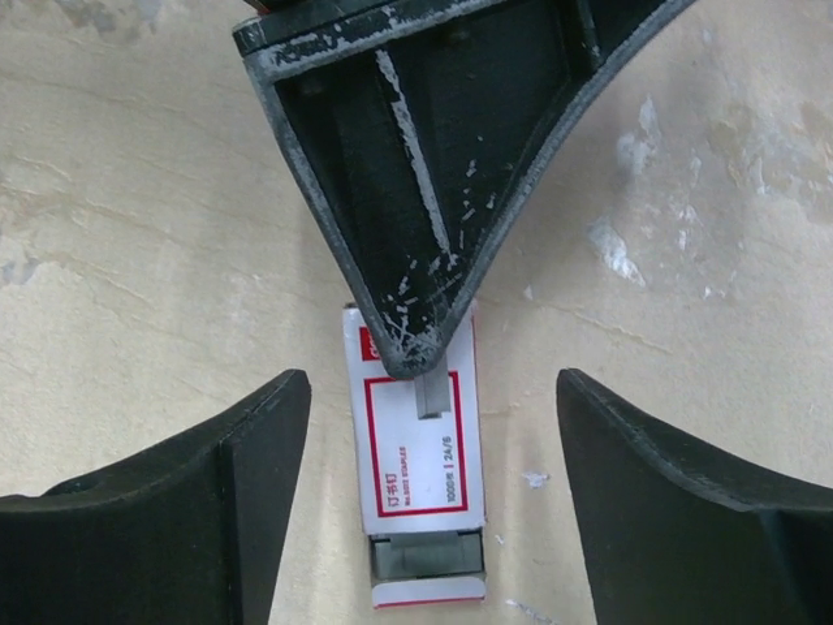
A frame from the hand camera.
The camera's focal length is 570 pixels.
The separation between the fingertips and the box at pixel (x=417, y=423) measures 0.014 m.
